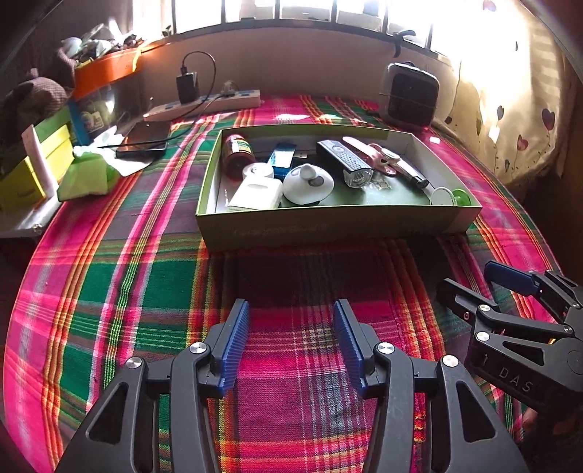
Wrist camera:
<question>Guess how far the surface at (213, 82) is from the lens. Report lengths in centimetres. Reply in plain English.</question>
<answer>Around 44.3 cm.</answer>
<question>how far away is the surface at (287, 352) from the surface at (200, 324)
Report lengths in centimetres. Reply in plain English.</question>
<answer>The distance is about 5.3 cm.</answer>
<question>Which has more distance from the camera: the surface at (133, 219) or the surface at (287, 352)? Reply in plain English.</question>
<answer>The surface at (133, 219), I'd say.</answer>
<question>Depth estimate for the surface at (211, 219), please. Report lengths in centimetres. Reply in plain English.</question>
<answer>Estimated at 12.6 cm.</answer>
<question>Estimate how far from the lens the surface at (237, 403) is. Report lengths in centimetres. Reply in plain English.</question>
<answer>Somewhere near 9.2 cm.</answer>
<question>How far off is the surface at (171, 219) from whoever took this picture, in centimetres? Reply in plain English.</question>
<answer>17.2 cm from the camera.</answer>
